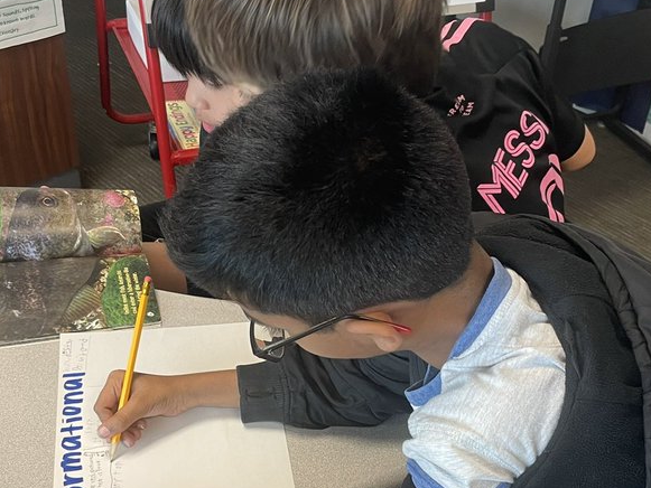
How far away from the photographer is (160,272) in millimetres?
1255

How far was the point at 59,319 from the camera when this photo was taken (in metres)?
1.08

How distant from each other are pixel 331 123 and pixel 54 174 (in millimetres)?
1753

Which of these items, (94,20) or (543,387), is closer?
(543,387)

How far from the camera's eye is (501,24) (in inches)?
123

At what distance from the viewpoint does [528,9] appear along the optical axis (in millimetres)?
2990

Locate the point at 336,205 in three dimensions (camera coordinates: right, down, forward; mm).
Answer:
(9, -29, 701)

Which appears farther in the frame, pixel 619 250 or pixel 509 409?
pixel 619 250

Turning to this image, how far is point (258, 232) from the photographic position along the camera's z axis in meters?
0.71

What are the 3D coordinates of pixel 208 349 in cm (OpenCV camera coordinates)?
(-14, 13, 107)

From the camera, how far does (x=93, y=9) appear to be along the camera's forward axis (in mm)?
3368

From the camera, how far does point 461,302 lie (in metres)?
0.76

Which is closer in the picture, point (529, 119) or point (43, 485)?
point (43, 485)

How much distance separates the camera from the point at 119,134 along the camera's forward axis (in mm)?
2768

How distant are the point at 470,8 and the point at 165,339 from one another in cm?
132

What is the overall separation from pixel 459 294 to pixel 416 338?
0.05m

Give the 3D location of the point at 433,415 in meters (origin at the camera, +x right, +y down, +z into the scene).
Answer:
(0.09, 0.14, 0.72)

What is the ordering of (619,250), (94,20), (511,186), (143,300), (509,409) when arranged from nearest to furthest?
(509,409), (619,250), (143,300), (511,186), (94,20)

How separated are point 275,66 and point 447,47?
1.46 feet

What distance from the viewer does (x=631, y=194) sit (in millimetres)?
2659

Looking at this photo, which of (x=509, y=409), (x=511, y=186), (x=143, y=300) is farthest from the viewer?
(x=511, y=186)

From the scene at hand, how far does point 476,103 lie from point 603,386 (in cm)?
76

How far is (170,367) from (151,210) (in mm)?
450
